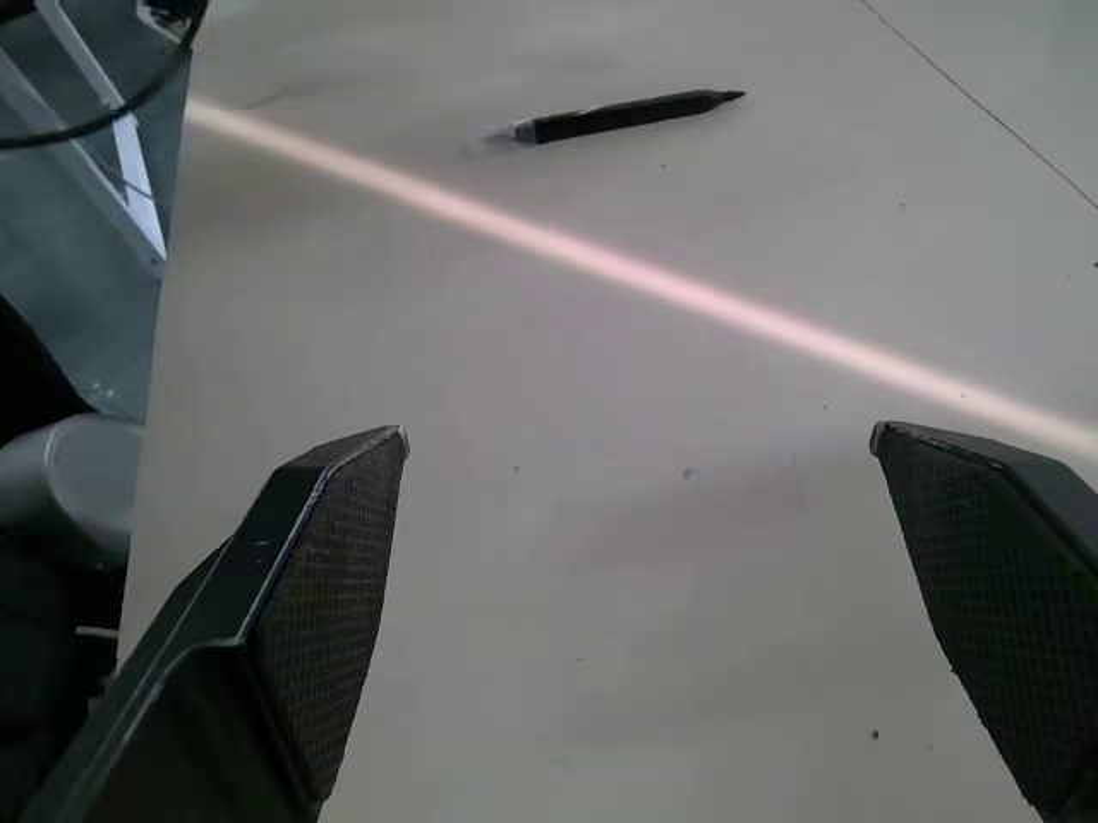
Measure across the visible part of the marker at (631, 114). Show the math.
Actual size ≈ 13.4 cm
Endpoints: (484, 140), (743, 95)
Size in pixels = √((743 - 484)² + (140 - 95)²) = 263 px
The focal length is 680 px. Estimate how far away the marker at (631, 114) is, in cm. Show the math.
Depth = focal length · actual size / size in pixels = 680 · 13.4 / 263 = 34.6 cm
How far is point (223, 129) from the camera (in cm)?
38.0
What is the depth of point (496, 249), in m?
0.300
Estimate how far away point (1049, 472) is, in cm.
7.2
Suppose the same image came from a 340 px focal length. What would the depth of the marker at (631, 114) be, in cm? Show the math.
Depth = focal length · actual size / size in pixels = 340 · 13.4 / 263 = 17.3 cm
